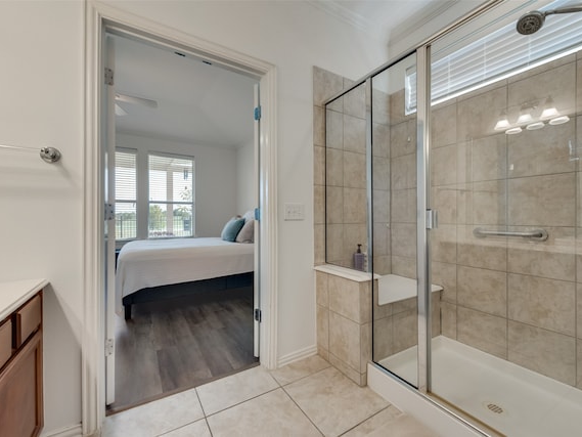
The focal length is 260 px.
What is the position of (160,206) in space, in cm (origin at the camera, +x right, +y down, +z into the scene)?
(-251, -23, 502)

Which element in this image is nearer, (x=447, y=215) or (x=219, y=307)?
(x=447, y=215)

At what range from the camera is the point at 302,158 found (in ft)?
6.36

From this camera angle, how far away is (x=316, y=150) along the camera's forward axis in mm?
2018

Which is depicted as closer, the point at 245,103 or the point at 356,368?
the point at 356,368

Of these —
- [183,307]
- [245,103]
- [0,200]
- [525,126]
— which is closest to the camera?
[0,200]

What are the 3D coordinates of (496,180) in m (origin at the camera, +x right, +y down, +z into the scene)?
(1.46, -0.27, 1.84)

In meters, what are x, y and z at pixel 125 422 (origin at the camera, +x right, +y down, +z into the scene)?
(-0.84, 1.03, 1.33)

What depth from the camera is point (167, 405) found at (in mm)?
1445

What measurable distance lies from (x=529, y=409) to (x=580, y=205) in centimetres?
116

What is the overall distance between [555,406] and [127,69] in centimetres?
431

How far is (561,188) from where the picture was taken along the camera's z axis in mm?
1545

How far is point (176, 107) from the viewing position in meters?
3.78

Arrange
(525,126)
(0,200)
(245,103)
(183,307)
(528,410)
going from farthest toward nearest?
(245,103) > (183,307) > (525,126) > (528,410) > (0,200)

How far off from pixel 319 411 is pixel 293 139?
1696 millimetres

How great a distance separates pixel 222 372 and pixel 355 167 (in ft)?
5.79

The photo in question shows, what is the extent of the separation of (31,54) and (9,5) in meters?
0.20

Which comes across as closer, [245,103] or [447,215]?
[447,215]

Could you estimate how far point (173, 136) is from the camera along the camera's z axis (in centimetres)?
492

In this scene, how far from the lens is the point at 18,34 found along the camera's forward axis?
115 centimetres

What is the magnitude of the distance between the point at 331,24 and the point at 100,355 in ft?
8.94

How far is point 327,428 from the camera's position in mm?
1294

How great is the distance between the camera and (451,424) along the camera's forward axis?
1.20 meters
